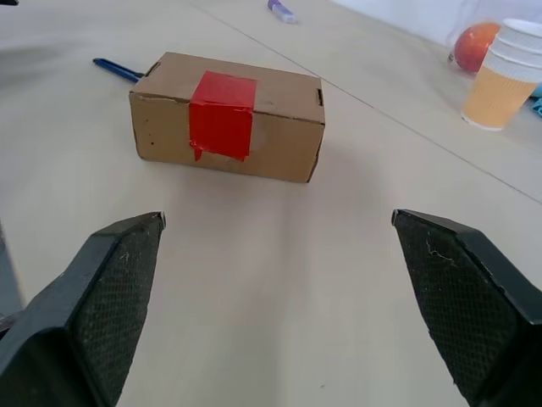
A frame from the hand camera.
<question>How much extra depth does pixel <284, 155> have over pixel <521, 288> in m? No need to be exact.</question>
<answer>0.17 m.</answer>
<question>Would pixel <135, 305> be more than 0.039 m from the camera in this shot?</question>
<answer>Yes.</answer>
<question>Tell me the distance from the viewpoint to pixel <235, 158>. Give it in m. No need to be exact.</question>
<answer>0.24 m.</answer>
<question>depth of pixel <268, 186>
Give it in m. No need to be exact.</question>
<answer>0.25 m.</answer>
